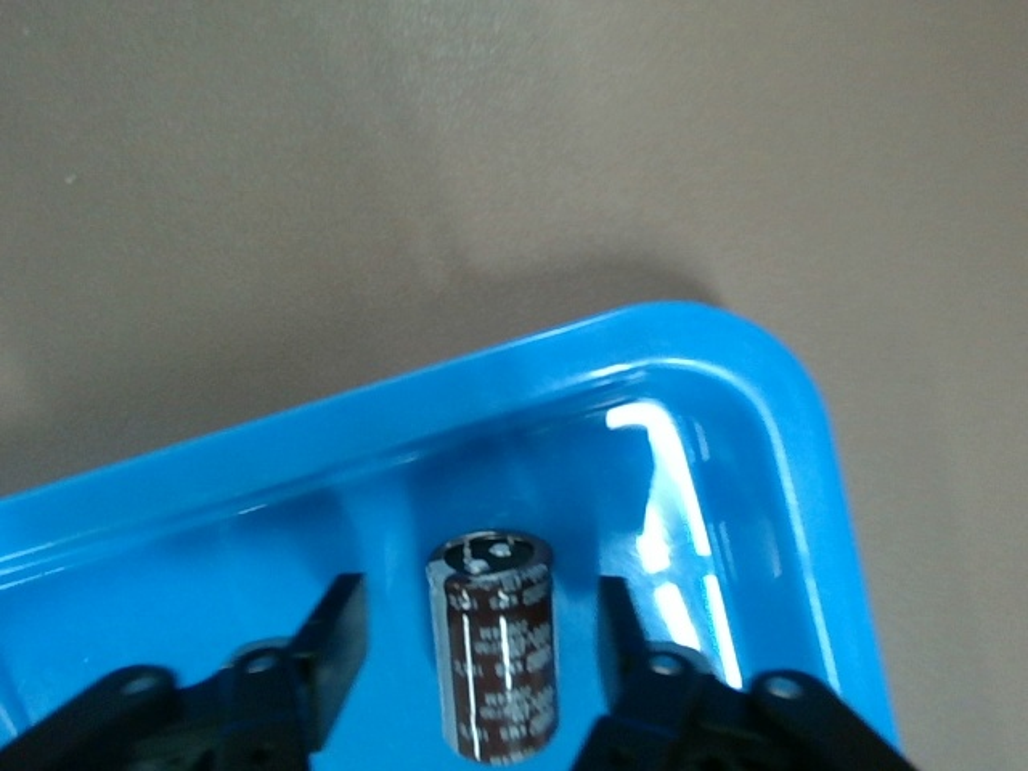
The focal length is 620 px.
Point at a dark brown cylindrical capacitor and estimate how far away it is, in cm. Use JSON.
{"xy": [490, 579], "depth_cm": 13.7}
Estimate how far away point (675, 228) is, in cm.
15.2
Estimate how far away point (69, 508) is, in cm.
12.8
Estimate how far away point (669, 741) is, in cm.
8.6
